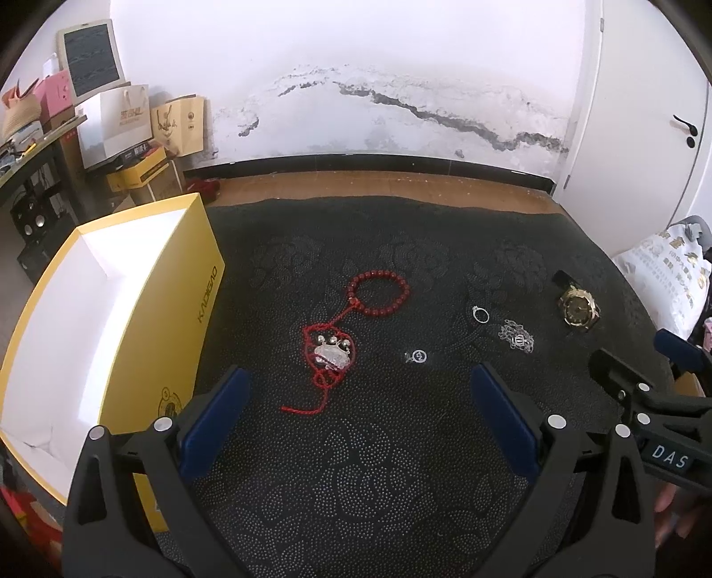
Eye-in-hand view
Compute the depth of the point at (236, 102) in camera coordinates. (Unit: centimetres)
Roughly 114cm.

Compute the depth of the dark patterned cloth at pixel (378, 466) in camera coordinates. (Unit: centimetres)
Roughly 18cm.

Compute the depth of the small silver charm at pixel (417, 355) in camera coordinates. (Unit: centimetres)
Roughly 25cm.

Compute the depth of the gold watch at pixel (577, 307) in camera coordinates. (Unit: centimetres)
Roughly 25cm.

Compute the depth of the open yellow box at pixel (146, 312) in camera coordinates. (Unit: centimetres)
Roughly 15cm.

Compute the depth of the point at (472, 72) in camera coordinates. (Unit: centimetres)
Roughly 102cm.

